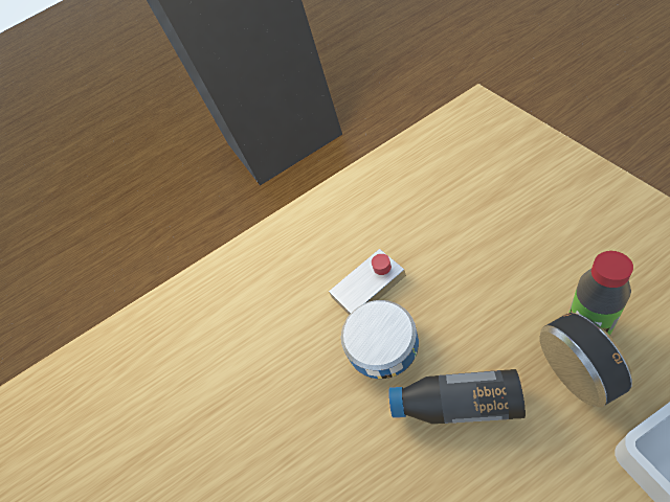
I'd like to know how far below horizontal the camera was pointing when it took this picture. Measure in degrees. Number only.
52
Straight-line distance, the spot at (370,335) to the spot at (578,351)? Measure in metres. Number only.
0.207
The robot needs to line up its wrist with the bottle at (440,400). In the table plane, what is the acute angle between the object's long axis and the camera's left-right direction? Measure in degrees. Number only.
0
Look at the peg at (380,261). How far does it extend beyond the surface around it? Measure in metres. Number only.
0.014
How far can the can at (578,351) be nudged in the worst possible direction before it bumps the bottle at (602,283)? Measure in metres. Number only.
0.004
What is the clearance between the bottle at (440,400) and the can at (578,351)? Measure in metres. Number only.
0.037
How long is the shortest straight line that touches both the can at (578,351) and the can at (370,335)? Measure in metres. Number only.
0.124
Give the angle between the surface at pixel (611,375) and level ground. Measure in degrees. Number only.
46
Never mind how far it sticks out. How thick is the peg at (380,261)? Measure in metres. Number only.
0.023
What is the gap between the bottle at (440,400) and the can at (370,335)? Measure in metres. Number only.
0.018
